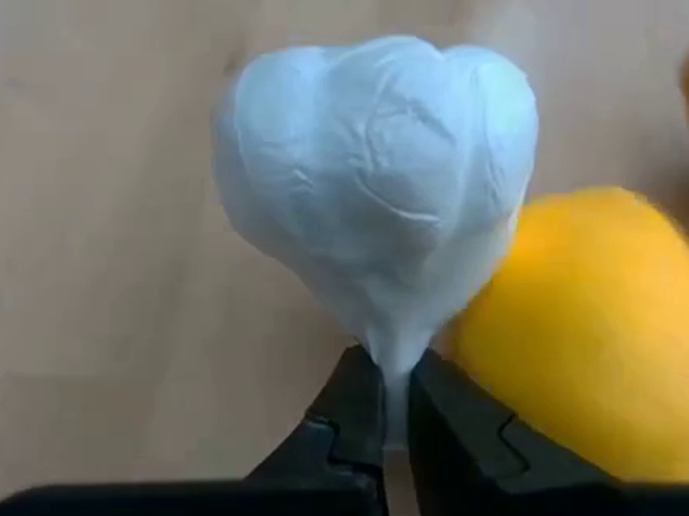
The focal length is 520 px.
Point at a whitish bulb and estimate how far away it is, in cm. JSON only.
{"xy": [376, 131], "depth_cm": 7.7}
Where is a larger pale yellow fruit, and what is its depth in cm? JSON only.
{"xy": [590, 328], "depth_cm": 8.7}
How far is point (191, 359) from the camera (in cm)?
13.8
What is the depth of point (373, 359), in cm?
9.5
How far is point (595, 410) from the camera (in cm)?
8.4
